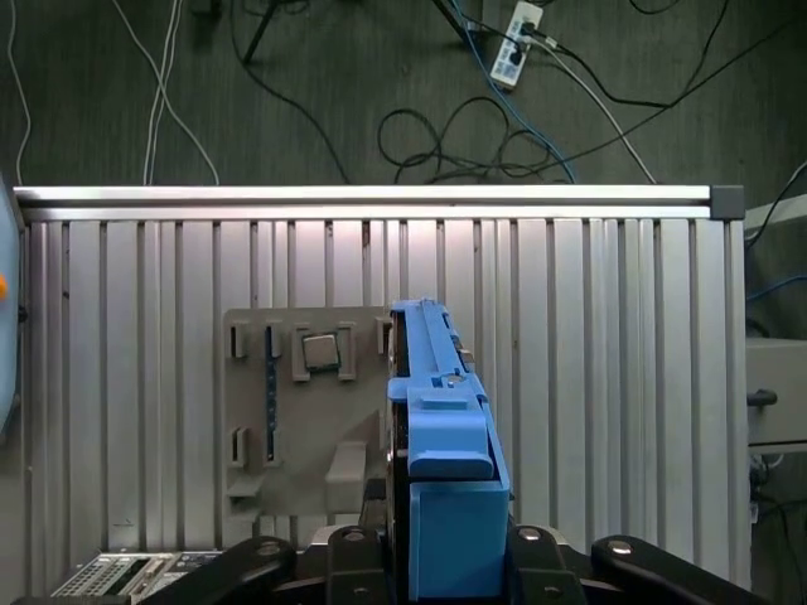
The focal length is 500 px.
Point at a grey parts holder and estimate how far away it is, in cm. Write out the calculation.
Position in the image: (307, 372)
Edge pixels: (305, 309), (305, 513)
Apparent size = 513 − 309 = 204 px
Real size ≈ 21.6 cm
Depth = focal length × real size / apparent size = 500 × 21.6 / 204 = 52.9 cm
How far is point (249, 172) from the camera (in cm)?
138.2
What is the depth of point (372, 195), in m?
0.538
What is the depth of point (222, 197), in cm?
53.4
